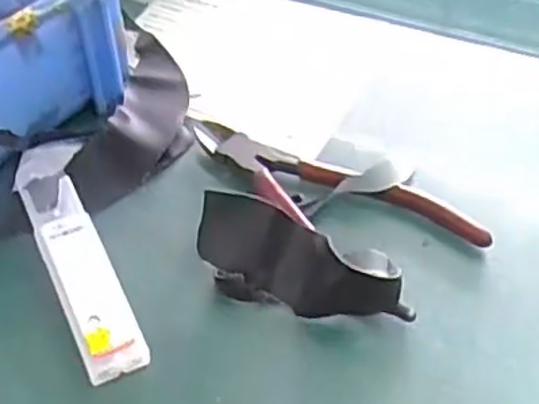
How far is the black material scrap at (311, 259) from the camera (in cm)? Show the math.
Opposite edges: (196, 244), (415, 314)
Actual size: about 10.3 cm
Size in the image = sqrt((415 - 196)^2 + (314 - 244)^2) = 230 px
Focal length: about 770 px
Depth = focal length * actual size / size in the image = 770 * 10.3 / 230 = 34.5 cm
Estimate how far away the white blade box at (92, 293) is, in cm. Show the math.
Opposite edges: (59, 179), (134, 371)
Actual size: about 9.2 cm
Size in the image = sqrt((134 - 59)^2 + (371 - 179)^2) = 206 px
Depth = focal length * actual size / size in the image = 770 * 9.2 / 206 = 34.4 cm
